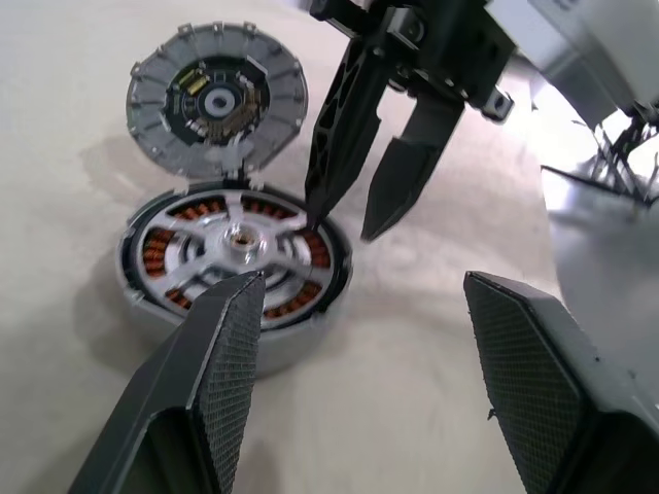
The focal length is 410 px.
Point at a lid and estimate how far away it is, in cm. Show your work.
Position in the image: (216, 103)
Endpoints: (127, 100), (307, 100)
Size in the image = 307 − 127 = 180 px
Actual size ≈ 7.9 cm
Depth = focal length × actual size ÷ size in the image = 410 × 7.9 ÷ 180 = 18.0 cm
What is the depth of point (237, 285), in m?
0.088
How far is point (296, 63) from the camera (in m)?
0.182
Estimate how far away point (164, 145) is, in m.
0.180
